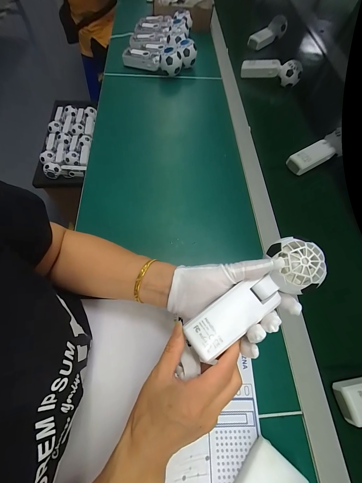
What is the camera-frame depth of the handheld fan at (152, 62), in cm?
57.7
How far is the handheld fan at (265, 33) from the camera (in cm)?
71.0
